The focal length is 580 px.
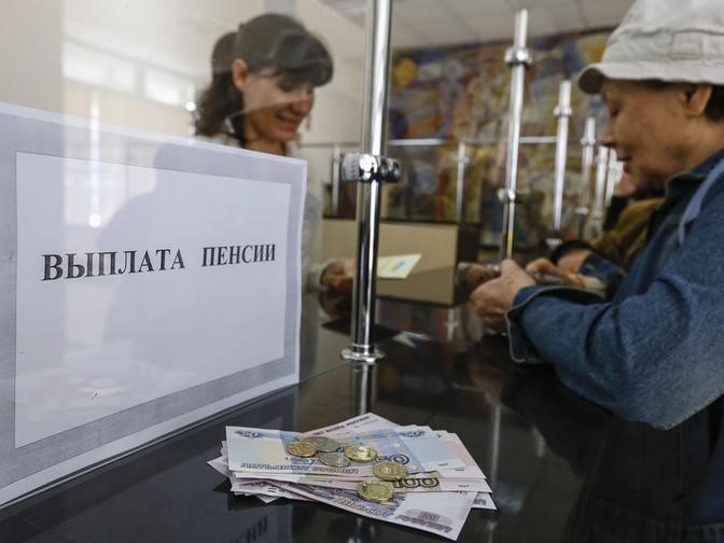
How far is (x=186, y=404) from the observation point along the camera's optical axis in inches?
18.2

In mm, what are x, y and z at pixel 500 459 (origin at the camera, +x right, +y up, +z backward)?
(111, -151, -465)

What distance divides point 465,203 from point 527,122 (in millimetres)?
1524

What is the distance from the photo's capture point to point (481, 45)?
22.3 feet

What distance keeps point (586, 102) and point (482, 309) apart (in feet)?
20.2

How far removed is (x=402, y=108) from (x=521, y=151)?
2.06 meters

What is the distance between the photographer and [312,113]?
1286 mm

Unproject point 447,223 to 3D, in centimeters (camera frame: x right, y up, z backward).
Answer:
(51, 29, -346)

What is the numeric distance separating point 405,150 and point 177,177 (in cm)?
582

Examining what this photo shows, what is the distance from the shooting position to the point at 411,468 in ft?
1.36

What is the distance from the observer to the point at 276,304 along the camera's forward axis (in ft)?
1.80

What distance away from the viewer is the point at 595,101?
20.6ft

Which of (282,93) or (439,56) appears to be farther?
(439,56)

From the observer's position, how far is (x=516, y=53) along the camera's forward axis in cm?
144

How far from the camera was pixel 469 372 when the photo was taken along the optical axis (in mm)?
730

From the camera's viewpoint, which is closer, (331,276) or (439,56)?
(331,276)

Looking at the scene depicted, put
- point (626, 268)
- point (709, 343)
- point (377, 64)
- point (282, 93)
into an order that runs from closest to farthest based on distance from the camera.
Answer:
point (709, 343) < point (377, 64) < point (282, 93) < point (626, 268)

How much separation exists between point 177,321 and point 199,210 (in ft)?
0.29

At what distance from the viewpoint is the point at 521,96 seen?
4.80 feet

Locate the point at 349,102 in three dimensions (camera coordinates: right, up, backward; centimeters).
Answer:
(-4, 52, -179)

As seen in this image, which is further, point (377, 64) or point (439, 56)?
point (439, 56)

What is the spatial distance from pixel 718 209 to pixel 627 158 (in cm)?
37

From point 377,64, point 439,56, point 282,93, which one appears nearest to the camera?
point 377,64
